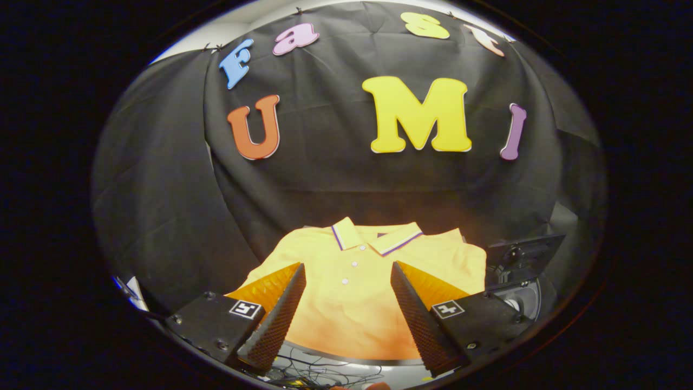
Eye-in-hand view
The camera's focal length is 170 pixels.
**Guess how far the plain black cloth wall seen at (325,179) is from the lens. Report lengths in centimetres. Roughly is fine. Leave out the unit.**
71

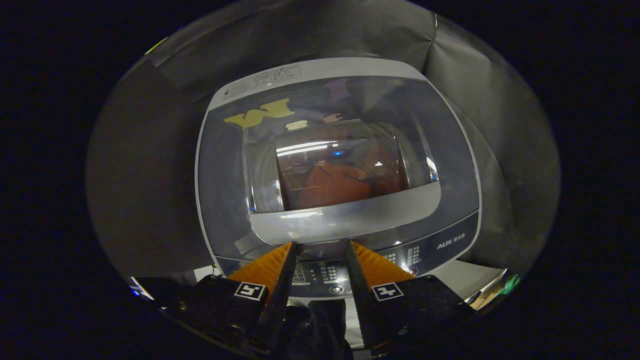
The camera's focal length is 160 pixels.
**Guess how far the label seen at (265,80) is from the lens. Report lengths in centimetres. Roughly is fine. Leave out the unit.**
17

